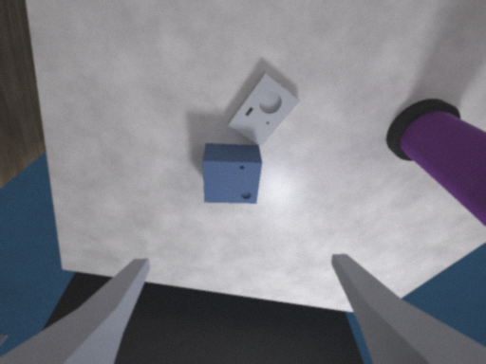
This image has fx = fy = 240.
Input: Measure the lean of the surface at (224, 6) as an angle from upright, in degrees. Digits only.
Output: 90
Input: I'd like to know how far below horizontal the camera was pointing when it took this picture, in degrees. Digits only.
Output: 52
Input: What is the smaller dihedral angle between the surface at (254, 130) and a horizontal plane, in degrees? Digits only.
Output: 0
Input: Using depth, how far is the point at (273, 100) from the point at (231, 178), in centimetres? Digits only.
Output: 11.9
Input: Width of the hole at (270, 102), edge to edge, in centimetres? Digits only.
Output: 2.9
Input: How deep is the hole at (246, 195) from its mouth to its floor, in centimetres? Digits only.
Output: 0.5
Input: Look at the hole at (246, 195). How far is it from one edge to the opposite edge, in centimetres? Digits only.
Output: 1.5
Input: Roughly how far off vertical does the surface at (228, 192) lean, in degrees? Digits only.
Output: 90
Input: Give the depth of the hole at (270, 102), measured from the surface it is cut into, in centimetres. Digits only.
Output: 0.7
